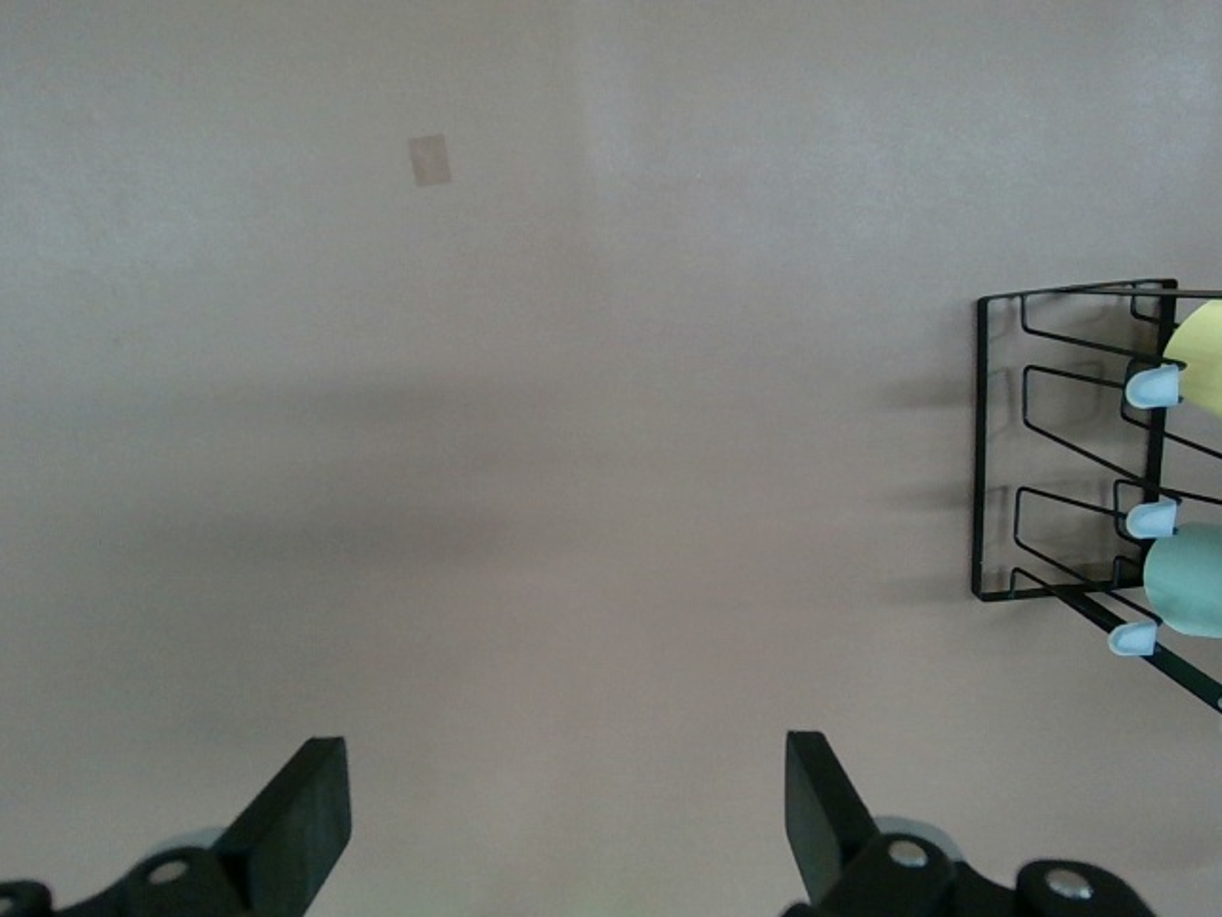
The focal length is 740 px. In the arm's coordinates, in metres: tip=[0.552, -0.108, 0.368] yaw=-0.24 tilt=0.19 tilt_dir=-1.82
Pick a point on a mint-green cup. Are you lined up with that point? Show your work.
Mint-green cup: pixel (1180, 574)
Spot straight below the gripper: (602, 413)
Error right in the image ≈ 0.316 m
Error up in the image ≈ -0.065 m
Image right, in the arm's axes = (cos(yaw), sin(yaw)) = (cos(-0.24), sin(-0.24)) = (0.971, -0.238)
Image up, in the arm's axes = (-sin(yaw), cos(yaw)) = (0.238, 0.971)
Move = error right × image right + error up × image up = 0.316 × (0.971, -0.238) + (-0.065) × (0.238, 0.971) = (0.291, -0.138) m
New position = tip + move = (0.552, -0.108) + (0.291, -0.138) = (0.843, -0.246) m
Length of the move = √(0.291² + (-0.138)²) = 0.322 m
Lined up (within 0.02 m)? 0.322 ≥ 0.02, so no
